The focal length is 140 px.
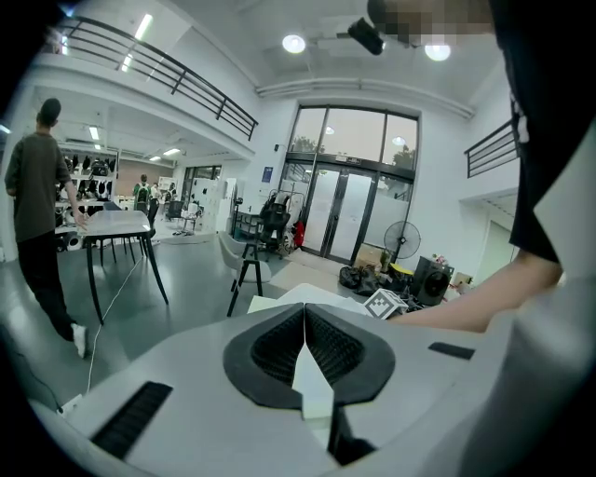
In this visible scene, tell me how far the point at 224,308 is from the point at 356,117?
4.982 m

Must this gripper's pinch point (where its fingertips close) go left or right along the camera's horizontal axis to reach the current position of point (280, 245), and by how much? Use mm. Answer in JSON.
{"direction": "left", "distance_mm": 496}

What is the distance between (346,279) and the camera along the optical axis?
2.334 metres

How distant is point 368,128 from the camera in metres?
2.993

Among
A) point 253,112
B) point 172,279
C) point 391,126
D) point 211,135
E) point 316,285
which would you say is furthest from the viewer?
point 253,112

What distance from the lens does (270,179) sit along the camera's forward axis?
3675mm

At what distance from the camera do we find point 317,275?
256.3 cm

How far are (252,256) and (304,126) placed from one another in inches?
154.67

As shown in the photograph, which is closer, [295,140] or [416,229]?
[416,229]

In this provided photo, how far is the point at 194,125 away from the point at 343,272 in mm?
4219

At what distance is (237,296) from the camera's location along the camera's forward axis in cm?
147.8

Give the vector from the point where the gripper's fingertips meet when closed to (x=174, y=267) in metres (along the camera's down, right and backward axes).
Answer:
(0.402, -1.822, -1.479)

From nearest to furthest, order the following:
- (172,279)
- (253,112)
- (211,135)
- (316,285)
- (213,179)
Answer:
(172,279) < (316,285) < (211,135) < (253,112) < (213,179)

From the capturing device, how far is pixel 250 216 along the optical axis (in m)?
3.661

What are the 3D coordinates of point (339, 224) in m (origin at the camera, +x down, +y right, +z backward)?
(-0.307, 0.964, -3.478)

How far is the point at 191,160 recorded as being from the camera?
4622 mm

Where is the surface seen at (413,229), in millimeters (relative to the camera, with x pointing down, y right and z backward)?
(-139, 2410, -2542)

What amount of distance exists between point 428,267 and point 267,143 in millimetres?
4960

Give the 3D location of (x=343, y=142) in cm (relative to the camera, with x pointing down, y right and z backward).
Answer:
(-250.1, 110.9, -324.7)

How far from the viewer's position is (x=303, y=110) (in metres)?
3.531

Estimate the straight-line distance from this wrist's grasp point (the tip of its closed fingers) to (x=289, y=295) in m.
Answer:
0.489

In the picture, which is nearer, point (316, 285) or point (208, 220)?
point (316, 285)

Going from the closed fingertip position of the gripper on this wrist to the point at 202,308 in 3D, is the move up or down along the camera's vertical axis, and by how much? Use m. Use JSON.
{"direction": "down", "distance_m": 0.668}

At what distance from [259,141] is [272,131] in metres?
0.488

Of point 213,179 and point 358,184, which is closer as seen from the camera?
point 358,184

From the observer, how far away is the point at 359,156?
123.89 inches

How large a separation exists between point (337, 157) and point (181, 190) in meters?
6.664
